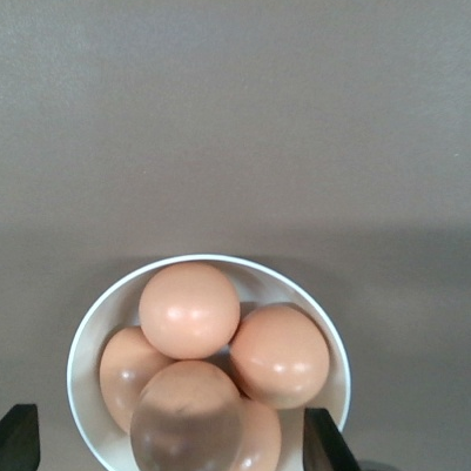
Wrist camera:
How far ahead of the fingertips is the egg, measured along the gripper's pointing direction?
0.7in.
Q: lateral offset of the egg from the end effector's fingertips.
Right: 0.2in.
